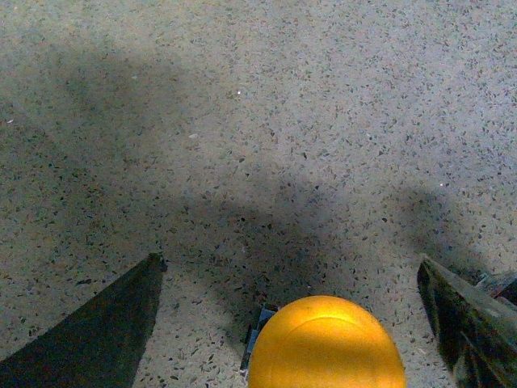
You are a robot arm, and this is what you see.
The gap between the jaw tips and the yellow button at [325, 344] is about 3 cm.
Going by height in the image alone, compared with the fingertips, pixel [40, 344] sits lower.
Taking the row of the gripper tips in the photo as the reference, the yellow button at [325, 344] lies below it.
